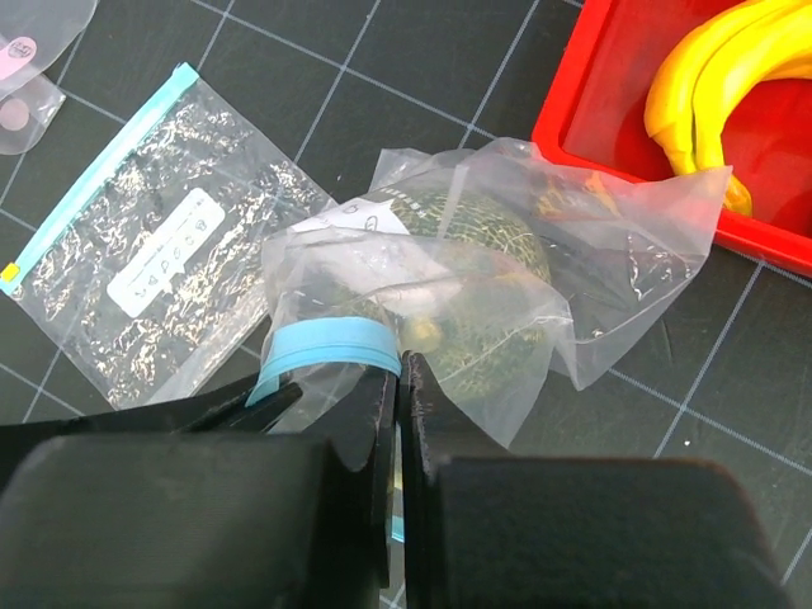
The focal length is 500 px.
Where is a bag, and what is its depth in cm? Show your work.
Location: (140, 275)
Endpoints: (69, 358), (268, 140)
Size in the image = √((268 - 69)² + (358 - 140)²) = 295 px
Real size ≈ 22.9 cm
Depth = focal length × real size / size in the image = 500 × 22.9 / 295 = 38.8 cm
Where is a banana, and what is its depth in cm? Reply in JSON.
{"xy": [777, 41], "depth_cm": 25.6}
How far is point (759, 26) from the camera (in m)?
0.259
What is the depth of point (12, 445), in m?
0.105
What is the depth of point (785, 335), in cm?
31.9
